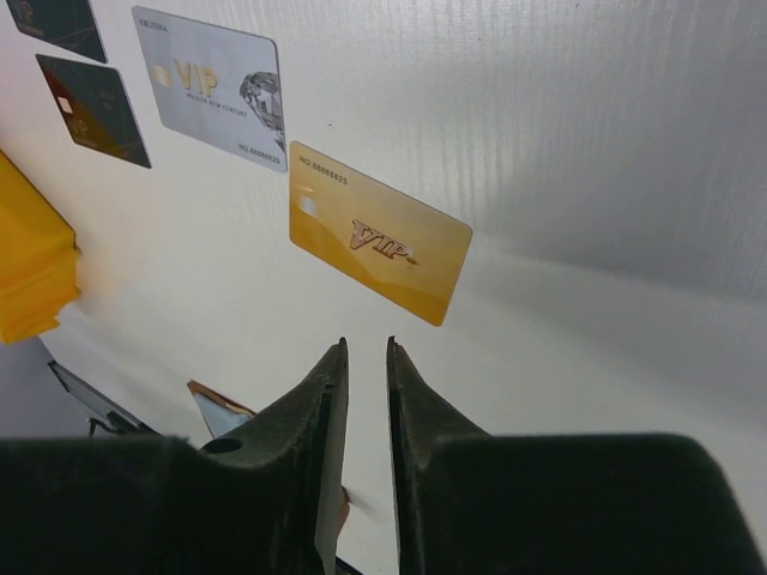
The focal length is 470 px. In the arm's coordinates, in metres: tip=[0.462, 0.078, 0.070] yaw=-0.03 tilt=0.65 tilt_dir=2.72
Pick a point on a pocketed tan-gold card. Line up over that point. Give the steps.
Pocketed tan-gold card: pixel (403, 248)
Going straight down, the gripper lands at: (448, 273)
Gap right in the image ≈ -0.021 m
Gap up in the image ≈ 0.004 m
Image right, in the arm's axes = (cos(yaw), sin(yaw)) = (cos(-0.03), sin(-0.03)) = (1.000, -0.030)
Image up, in the arm's axes = (-sin(yaw), cos(yaw)) = (0.030, 1.000)
Move = gap right × image right + gap up × image up = -0.021 × (1.000, -0.030) + 0.004 × (0.030, 1.000) = (-0.021, 0.005) m
Target = tip + move = (0.462, 0.078) + (-0.021, 0.005) = (0.441, 0.083) m
Length of the move = √((-0.021)² + 0.005²) = 0.022 m
Already lined up (within 0.02 m)? 0.022 ≥ 0.02, so no
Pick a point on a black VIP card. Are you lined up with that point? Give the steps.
Black VIP card: pixel (89, 92)
Going straight down, the gripper lands at: (448, 273)
Gap right in the image ≈ -0.229 m
Gap up in the image ≈ 0.039 m
Image right, in the arm's axes = (cos(yaw), sin(yaw)) = (cos(-0.03), sin(-0.03)) = (1.000, -0.030)
Image up, in the arm's axes = (-sin(yaw), cos(yaw)) = (0.030, 1.000)
Move = gap right × image right + gap up × image up = -0.229 × (1.000, -0.030) + 0.039 × (0.030, 1.000) = (-0.228, 0.046) m
Target = tip + move = (0.462, 0.078) + (-0.228, 0.046) = (0.234, 0.124) m
Length of the move = √((-0.228)² + 0.046²) = 0.233 m
Lined up (within 0.02 m)? 0.233 ≥ 0.02, so no
